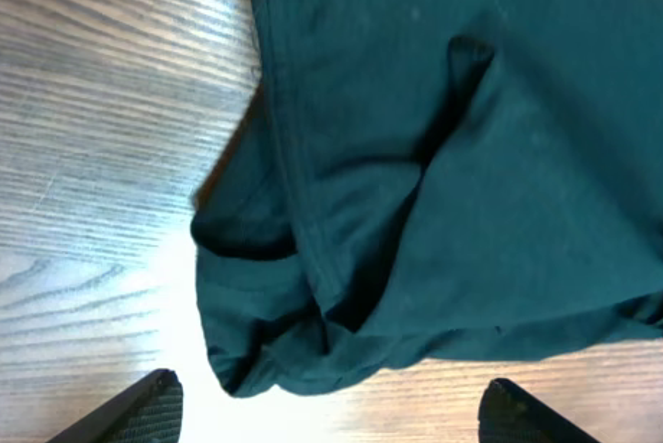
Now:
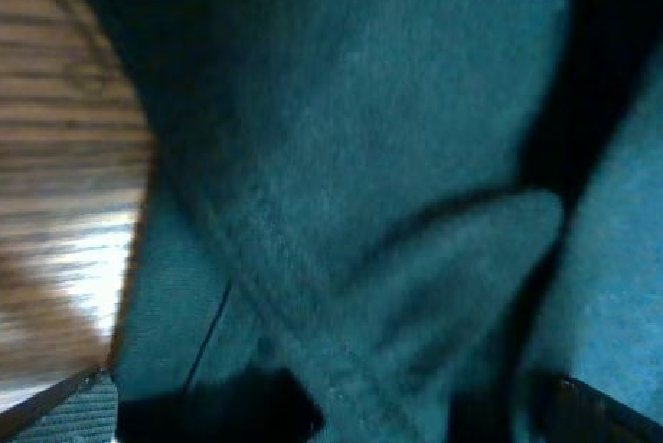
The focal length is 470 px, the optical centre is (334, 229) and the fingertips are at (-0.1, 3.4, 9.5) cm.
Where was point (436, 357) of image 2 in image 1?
[352, 228]
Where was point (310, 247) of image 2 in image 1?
[310, 157]
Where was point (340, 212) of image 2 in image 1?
[327, 147]
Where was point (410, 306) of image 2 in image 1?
[346, 198]
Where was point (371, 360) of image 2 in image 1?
[323, 220]
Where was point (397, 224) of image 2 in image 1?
[349, 159]
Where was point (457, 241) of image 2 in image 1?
[372, 174]
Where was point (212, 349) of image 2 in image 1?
[251, 203]
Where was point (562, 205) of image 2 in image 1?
[421, 170]
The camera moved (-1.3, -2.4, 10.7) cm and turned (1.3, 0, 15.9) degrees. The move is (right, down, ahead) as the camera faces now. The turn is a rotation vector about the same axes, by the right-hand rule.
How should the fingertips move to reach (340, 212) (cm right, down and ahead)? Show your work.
Match in image 1: (327, 147)
Lens distortion: small
With the camera's turn undone = (327, 147) rotated by (-1.3, 0, -15.9) degrees = (306, 163)
Disparity in y = 163 − 212 = -49 px
Pixels from centre = 163 − 229 = -66 px
Depth = (focal length × move down − pixels from centre × move ahead) ÷ disparity = (470 × (-2.4) − (-66) × 10.7) ÷ (-49) = (-1128 − (-706.2)) ÷ (-49) = -421.8 ÷ (-49) = 8.6 cm
Right of the camera = (x − centre x) × depth ÷ focal length = (340 − 334) × 8.6 ÷ 470 = 0.1 cm
Down from the camera = (y − centre y) × depth ÷ focal length = (212 − 229) × 8.6 ÷ 470 = -0.3 cm
Offset = (right, down, depth) − fingertips = (0.1, -0.3, 8.6) − (-0.1, 3.4, 9.5) = (0.2, -3.7, -0.9) cm
Is that point where the fingertips would close? no
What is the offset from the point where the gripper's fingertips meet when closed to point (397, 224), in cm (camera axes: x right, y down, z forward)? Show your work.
Match in image 1: (349, 159)
Lens distortion: small
With the camera's turn undone = (349, 159) rotated by (-1.3, 0, -15.9) degrees = (331, 168)
Disparity in x = 331 − 397 = -66 px
Pixels from centre = 331 − 334 = -3 px
Depth = (focal length × move right − pixels from centre × move ahead) ÷ disparity = (470 × (-1.3) − (-3) × 10.7) ÷ (-66) = (-611 − (-32.1)) ÷ (-66) = -578.9 ÷ (-66) = 8.8 cm
Right of the camera = (x − centre x) × depth ÷ focal length = (397 − 334) × 8.8 ÷ 470 = 1.2 cm
Down from the camera = (y − centre y) × depth ÷ focal length = (224 − 229) × 8.8 ÷ 470 = -0.1 cm
Offset = (right, down, depth) − fingertips = (1.2, -0.1, 8.8) − (-0.1, 3.4, 9.5) = (1.3, -3.5, -0.7) cm
Is that point where the fingertips would close? no
